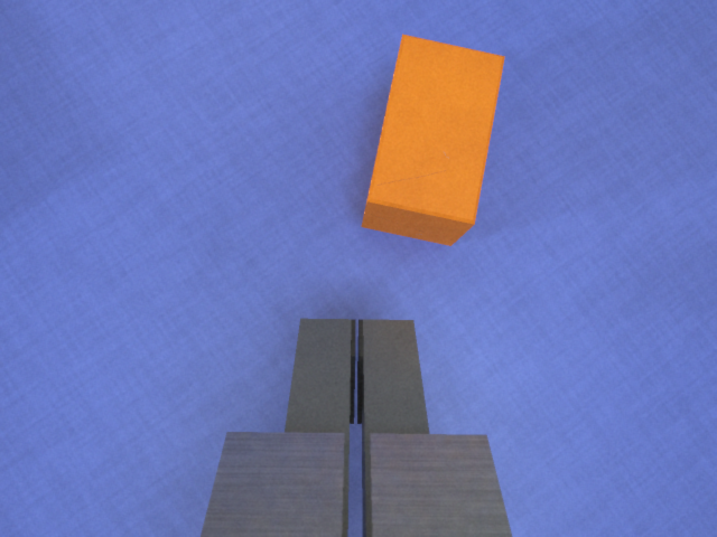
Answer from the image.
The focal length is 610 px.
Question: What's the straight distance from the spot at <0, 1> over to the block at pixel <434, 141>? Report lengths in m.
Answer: Approximately 0.162 metres.

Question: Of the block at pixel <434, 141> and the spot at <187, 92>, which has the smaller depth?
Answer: The block at pixel <434, 141>.

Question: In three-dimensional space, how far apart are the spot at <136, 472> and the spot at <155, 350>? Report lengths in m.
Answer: Approximately 0.038 metres.

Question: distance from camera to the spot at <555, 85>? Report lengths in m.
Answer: Approximately 0.216 metres.

